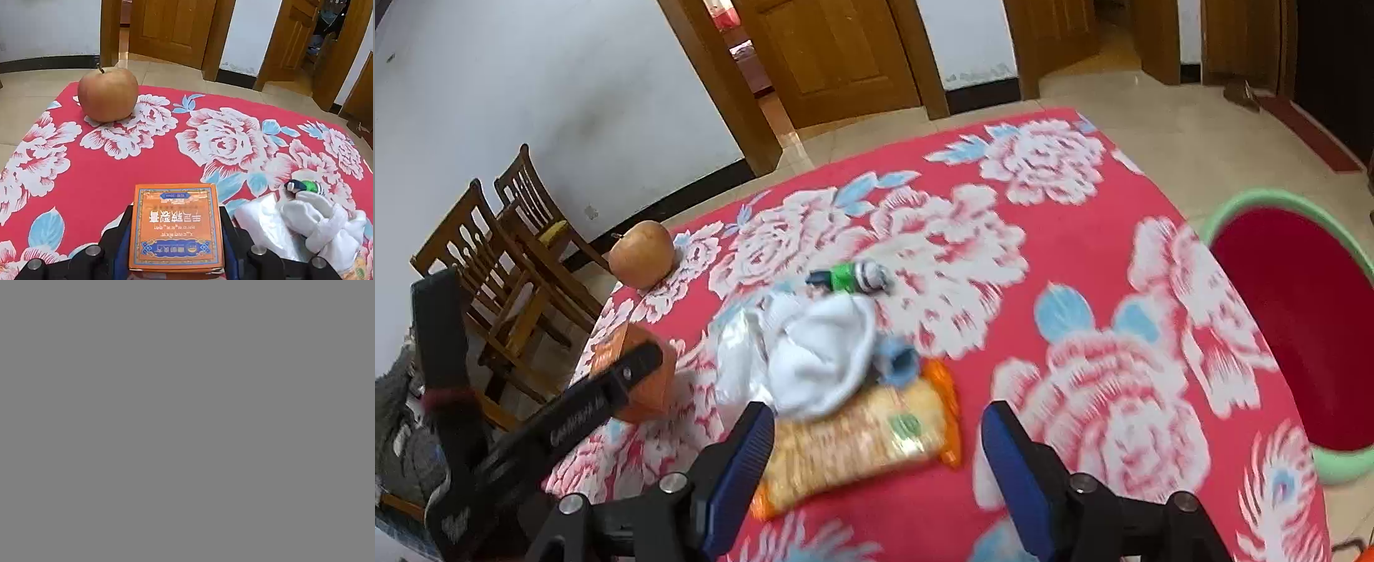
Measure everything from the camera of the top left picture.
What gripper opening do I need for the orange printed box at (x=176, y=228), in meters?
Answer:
0.044 meters.
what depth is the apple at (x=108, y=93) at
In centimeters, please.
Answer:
19.9 centimeters.
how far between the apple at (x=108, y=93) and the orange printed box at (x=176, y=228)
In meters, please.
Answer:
0.162 meters.
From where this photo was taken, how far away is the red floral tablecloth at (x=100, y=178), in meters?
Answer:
0.178 meters.
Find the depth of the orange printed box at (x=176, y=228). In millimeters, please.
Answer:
94 millimeters.
